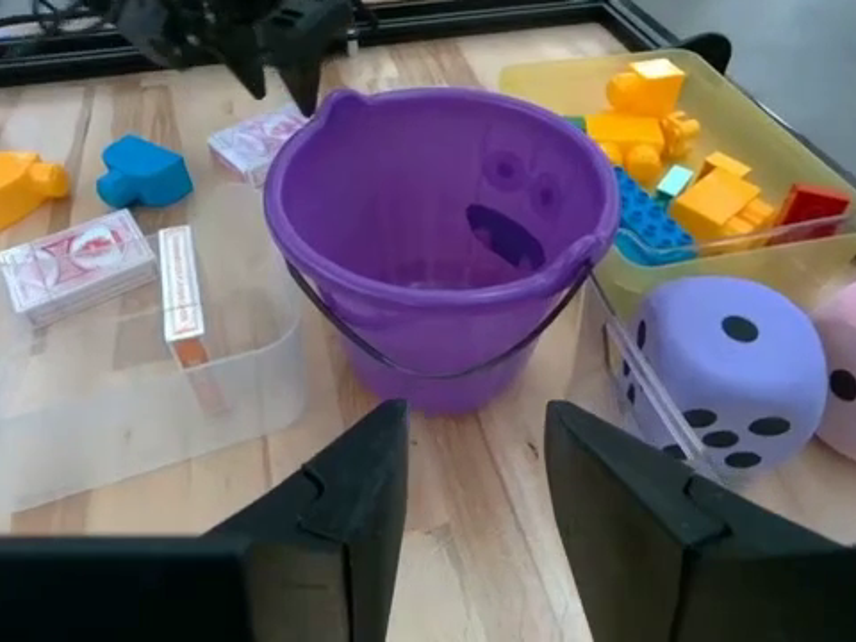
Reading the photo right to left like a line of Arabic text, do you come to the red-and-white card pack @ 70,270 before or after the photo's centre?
After.

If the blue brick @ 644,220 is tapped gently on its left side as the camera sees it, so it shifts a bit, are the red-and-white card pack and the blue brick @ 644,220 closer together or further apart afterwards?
Further apart.

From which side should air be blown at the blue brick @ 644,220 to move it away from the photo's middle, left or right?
Left.

